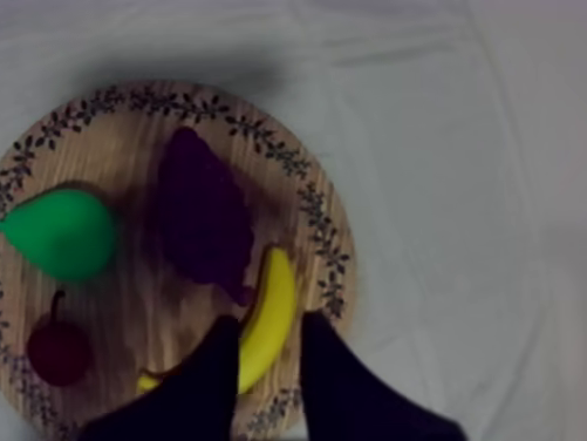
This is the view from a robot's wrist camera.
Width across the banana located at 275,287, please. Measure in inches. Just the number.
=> 1.2
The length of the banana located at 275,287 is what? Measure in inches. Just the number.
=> 3.9
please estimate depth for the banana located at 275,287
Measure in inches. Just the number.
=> 12.8
